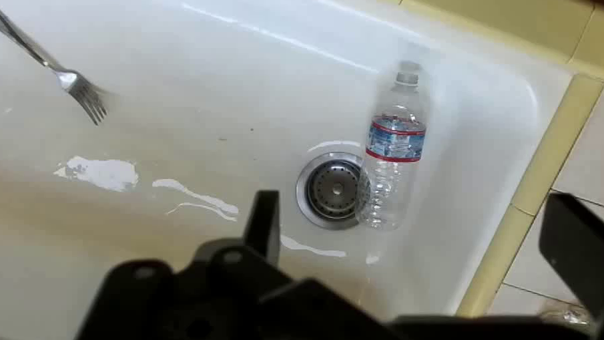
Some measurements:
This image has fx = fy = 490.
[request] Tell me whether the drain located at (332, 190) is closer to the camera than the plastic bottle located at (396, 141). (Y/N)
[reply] N
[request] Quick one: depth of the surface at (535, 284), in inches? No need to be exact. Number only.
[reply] 20
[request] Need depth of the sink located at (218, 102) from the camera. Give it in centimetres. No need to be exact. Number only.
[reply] 61
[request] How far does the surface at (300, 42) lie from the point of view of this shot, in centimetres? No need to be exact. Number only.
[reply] 58
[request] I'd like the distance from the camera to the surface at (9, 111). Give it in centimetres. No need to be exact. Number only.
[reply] 62
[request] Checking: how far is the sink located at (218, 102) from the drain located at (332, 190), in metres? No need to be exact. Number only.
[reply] 0.19
